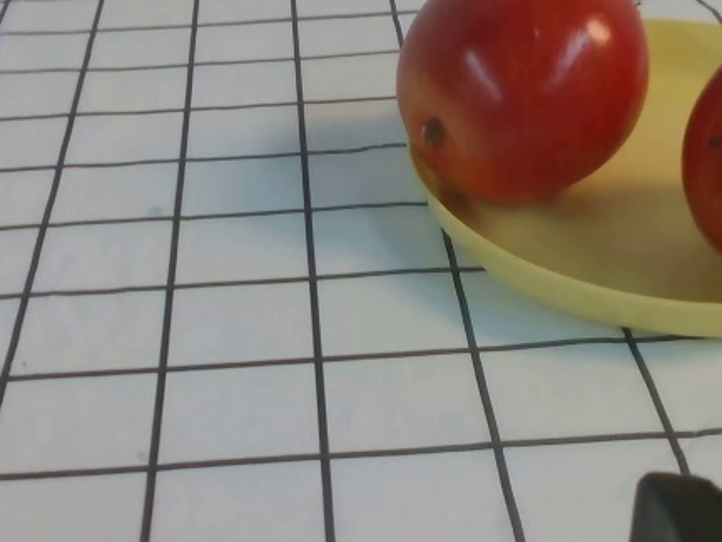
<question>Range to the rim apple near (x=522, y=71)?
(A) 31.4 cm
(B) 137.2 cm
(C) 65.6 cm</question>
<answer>A</answer>
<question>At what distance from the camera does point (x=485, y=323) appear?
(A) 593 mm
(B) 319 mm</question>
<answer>B</answer>
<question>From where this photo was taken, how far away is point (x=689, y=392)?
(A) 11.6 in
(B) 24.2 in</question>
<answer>A</answer>
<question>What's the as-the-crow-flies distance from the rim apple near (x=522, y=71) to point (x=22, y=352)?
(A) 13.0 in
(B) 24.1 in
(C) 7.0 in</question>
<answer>C</answer>
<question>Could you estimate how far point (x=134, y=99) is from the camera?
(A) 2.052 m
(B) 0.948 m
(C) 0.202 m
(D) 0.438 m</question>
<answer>D</answer>
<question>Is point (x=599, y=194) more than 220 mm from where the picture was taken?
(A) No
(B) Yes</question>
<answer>B</answer>
